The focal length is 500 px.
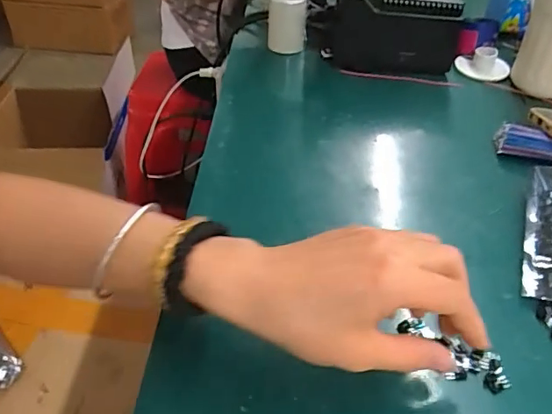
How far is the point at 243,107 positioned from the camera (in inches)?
20.35

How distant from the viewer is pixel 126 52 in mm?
1522

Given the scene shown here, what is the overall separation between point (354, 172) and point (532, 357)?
205 millimetres

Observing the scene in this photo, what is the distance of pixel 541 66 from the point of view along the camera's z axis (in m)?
0.541

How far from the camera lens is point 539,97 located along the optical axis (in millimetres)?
561

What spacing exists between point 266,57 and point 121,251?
0.400 metres

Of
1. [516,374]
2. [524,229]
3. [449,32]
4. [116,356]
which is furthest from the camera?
[116,356]

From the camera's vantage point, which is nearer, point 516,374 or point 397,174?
point 516,374

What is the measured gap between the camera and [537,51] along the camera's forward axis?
0.533 metres

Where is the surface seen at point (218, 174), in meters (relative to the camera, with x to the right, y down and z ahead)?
(-0.049, -0.029, 0.428)

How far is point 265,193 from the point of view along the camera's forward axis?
41.5 centimetres

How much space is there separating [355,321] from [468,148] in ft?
1.014

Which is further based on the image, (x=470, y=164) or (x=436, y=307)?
(x=470, y=164)

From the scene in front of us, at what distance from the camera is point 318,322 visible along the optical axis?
0.766 ft

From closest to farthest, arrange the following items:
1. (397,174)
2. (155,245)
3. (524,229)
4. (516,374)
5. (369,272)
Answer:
(369,272), (155,245), (516,374), (524,229), (397,174)

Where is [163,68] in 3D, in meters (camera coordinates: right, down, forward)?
(-0.280, -0.348, 1.240)

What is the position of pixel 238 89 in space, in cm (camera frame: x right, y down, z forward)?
(-4.2, -13.2, 54.8)

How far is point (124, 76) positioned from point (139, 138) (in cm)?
45.1

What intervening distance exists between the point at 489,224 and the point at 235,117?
26.0cm

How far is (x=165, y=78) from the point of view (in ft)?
4.043

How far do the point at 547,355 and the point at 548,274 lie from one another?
6.0 cm

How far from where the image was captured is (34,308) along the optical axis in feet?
2.155

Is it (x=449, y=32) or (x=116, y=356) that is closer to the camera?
(x=449, y=32)
